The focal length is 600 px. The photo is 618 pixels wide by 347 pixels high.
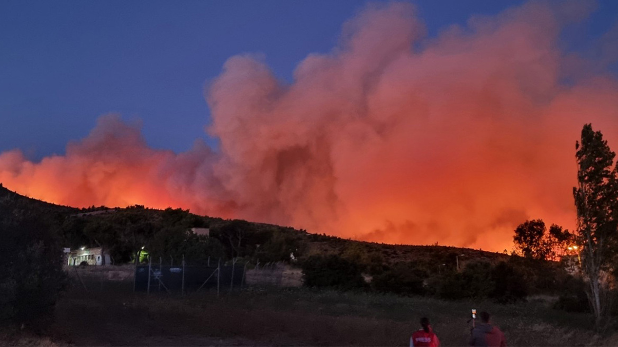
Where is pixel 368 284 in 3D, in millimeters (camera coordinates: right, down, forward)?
(4288, 8023, 43562)

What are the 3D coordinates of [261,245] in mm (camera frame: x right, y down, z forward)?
(-6098, 9301, 77875)

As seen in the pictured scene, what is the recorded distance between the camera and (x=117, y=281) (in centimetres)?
3550

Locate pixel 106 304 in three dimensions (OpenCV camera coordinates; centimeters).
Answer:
(-830, 539, 2480)

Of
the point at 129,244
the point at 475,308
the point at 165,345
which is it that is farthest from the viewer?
the point at 129,244

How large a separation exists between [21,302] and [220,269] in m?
19.5

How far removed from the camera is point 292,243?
252ft

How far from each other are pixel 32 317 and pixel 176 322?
6.33m

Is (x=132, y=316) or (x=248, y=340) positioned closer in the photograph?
(x=248, y=340)

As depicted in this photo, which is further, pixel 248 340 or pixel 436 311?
pixel 436 311

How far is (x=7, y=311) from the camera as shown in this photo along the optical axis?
1456 cm

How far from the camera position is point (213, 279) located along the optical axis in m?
33.9

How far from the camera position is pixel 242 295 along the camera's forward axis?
1235 inches

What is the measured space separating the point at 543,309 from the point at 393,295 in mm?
8952

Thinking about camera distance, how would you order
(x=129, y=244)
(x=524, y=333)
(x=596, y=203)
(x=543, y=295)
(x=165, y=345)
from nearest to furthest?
(x=165, y=345) → (x=524, y=333) → (x=596, y=203) → (x=543, y=295) → (x=129, y=244)

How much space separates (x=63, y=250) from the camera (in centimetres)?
1792

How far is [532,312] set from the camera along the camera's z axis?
32406mm

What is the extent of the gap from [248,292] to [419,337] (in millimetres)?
23698

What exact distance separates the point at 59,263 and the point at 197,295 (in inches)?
545

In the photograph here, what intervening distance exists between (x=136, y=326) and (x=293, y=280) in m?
24.6

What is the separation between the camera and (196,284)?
1298 inches

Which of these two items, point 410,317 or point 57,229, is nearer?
point 57,229

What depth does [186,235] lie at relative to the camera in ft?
166
